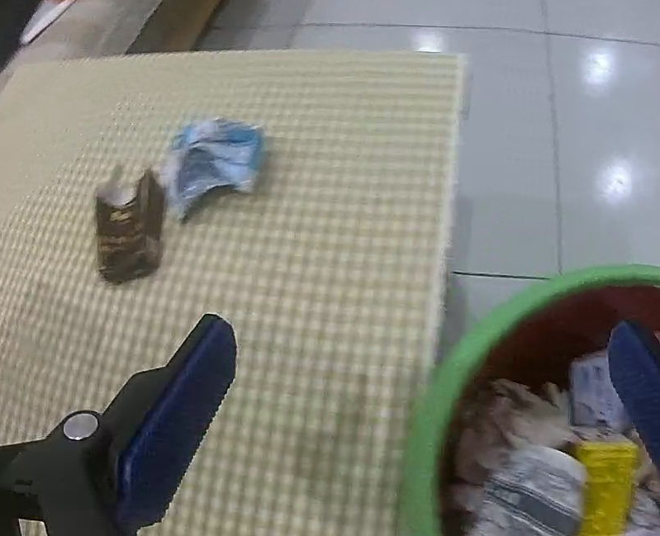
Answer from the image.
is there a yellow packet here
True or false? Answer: true
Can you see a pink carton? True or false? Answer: false
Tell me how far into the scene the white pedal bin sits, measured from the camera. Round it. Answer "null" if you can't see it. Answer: null
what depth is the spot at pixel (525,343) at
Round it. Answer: about 29 cm
